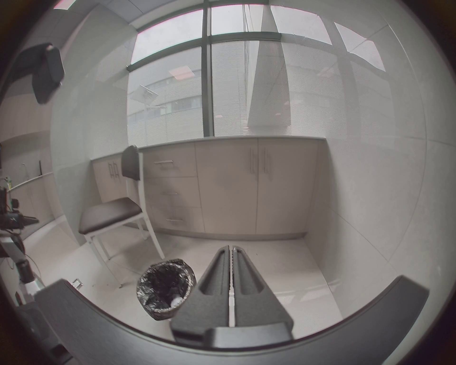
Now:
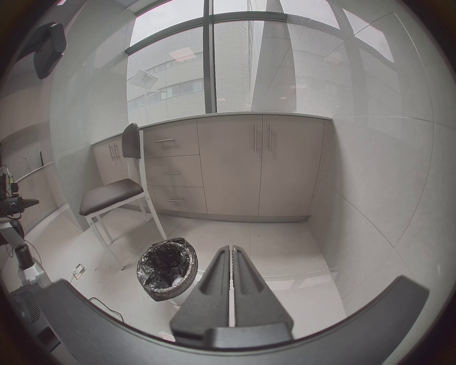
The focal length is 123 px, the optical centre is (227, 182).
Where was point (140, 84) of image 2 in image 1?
[140, 100]
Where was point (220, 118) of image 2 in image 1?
[217, 142]
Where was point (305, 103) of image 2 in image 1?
[299, 118]
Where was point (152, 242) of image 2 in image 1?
[150, 262]
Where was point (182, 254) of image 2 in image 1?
[181, 275]
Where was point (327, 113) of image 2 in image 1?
[321, 131]
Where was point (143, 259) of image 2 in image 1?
[143, 280]
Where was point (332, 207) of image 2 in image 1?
[327, 224]
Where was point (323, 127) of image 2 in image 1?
[316, 147]
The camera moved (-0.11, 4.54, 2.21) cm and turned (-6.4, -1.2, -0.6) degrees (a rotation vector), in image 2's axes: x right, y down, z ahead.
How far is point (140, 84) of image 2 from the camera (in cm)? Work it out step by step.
Same point in image 1: (140, 100)
Lens distortion: too large to triangulate
Depth by eye ≈ 105.0 cm
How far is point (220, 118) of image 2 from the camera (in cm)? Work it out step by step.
Same point in image 1: (217, 142)
Lens distortion: small
Corrected for the turn = (217, 142) rotated by (6.4, 1.2, 0.6) degrees = (220, 126)
Shift in y = 126 - 118 = 8 px, too small to triangulate
Depth by eye ≈ 64.3 cm
